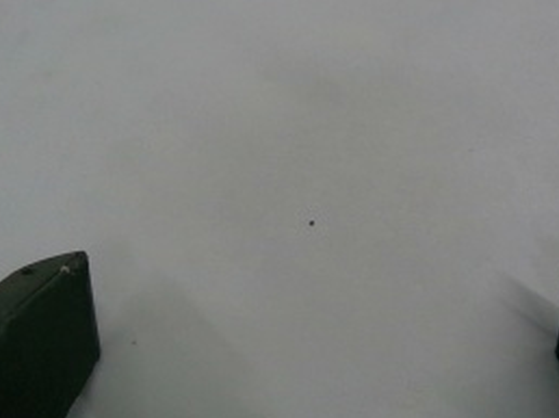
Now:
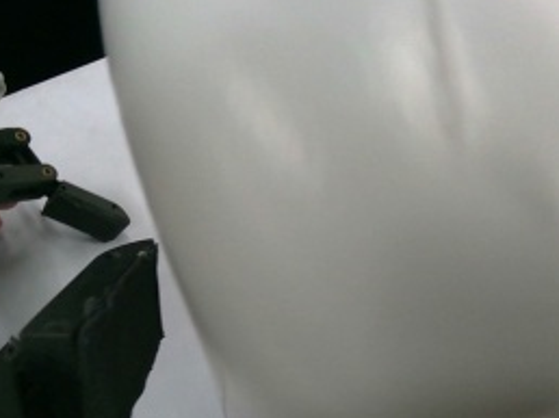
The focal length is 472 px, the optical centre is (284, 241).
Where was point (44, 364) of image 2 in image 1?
on the gripper
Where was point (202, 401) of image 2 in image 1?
out of view
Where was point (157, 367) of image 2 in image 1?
out of view
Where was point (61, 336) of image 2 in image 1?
on the gripper
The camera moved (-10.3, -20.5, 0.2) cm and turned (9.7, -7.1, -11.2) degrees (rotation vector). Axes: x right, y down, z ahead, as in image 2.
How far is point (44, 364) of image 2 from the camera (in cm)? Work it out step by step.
In image 1: it moves with the camera, so can't triangulate
Depth by eye ≈ 6.8 cm
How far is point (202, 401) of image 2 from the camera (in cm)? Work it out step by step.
In image 1: out of view, so can't triangulate
Depth by eye ≈ 21.3 cm
